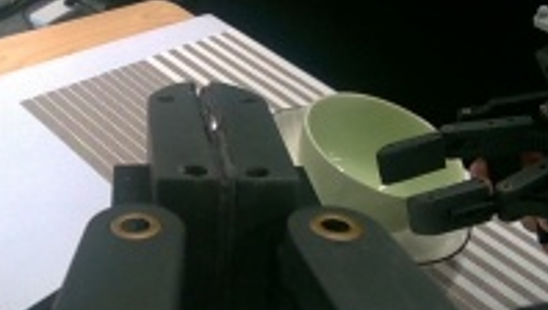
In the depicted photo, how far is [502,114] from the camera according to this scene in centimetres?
38.8

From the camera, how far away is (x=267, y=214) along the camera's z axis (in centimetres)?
9.0

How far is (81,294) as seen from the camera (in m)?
0.061

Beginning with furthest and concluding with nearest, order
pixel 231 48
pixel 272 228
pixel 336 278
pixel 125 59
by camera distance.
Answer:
1. pixel 231 48
2. pixel 125 59
3. pixel 272 228
4. pixel 336 278

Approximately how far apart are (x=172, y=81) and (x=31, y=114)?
0.498ft

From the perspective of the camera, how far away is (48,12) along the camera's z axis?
1.835 metres

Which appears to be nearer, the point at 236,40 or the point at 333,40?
the point at 236,40

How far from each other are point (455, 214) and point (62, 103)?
326 mm

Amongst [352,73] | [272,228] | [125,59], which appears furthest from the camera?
[352,73]

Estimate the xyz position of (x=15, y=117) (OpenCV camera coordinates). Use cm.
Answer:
(-20.9, -3.0, 45.9)

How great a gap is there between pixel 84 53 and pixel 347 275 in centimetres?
54.1

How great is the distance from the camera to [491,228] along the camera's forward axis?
551 mm

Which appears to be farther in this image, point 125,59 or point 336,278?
point 125,59

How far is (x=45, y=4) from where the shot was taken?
1909 mm

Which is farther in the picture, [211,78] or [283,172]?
[211,78]

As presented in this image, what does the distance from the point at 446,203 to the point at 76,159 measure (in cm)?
26.7

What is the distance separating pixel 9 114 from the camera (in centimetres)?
45.9

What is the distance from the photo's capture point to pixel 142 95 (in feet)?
1.773

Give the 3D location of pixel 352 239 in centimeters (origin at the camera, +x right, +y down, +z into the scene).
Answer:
(0.9, 1.0, 7.8)

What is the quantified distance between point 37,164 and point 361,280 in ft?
1.322

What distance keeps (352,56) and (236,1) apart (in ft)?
1.331

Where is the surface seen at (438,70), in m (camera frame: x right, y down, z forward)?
(0.333, -0.176, 1.325)

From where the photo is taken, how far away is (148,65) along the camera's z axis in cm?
58.5
